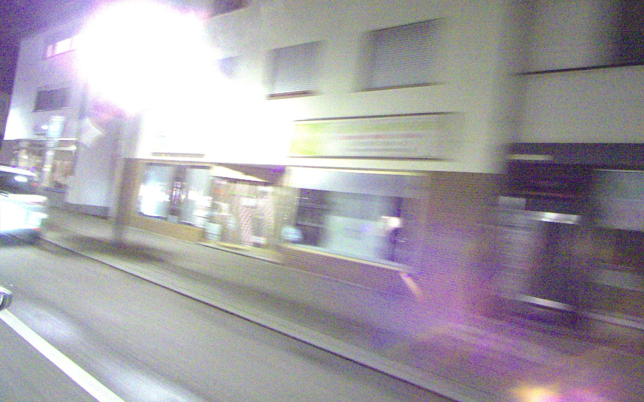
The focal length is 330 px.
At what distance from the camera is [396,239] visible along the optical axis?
1082cm

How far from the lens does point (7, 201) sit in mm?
5828

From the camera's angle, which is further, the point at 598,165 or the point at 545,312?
the point at 545,312

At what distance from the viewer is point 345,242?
27.4 feet

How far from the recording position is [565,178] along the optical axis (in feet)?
20.6

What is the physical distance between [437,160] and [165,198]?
30.1ft

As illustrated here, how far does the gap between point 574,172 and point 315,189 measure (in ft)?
16.9

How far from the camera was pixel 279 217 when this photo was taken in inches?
391

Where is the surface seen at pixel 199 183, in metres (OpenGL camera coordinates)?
(-3.99, 0.82, -10.66)

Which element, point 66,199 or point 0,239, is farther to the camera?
point 66,199

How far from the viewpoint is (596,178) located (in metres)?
5.86

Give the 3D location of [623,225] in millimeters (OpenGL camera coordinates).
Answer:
(4678, -234, -5168)

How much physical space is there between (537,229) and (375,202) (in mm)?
3742

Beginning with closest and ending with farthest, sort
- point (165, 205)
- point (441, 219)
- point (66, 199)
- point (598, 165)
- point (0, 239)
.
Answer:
1. point (598, 165)
2. point (441, 219)
3. point (0, 239)
4. point (165, 205)
5. point (66, 199)

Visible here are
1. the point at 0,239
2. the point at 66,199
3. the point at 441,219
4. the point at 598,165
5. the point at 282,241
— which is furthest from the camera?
the point at 66,199

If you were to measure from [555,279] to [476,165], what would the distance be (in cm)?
342

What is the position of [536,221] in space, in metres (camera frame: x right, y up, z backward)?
(4.95, -0.26, -7.70)

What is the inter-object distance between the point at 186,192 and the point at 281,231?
351 cm

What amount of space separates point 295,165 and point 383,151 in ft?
7.81

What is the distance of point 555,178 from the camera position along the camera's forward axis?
20.9ft

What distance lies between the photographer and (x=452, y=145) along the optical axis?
656cm

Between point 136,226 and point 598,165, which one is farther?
point 136,226

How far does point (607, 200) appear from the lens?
5215mm
